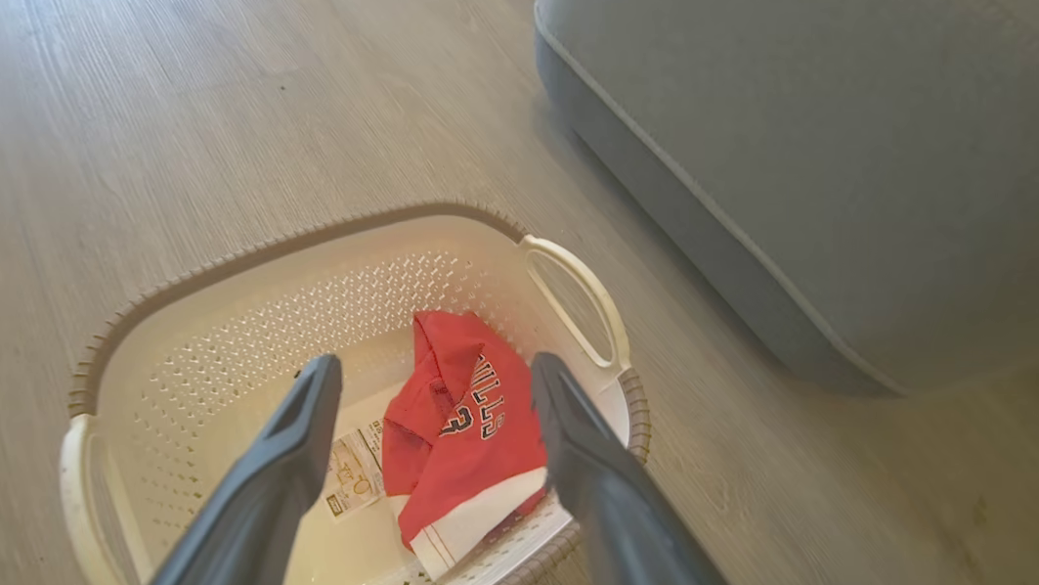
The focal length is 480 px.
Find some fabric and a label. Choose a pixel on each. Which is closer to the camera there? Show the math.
Fabric: at (847, 100), depth ≈ 33.9 cm
Label: at (352, 481), depth ≈ 37.9 cm
Compare the depths: 33.9 < 37.9
Closer to the camera: fabric
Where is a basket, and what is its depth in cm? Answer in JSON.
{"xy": [200, 351], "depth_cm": 31.4}
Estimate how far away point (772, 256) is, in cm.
42.6
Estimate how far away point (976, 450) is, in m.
0.541
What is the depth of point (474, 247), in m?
0.368
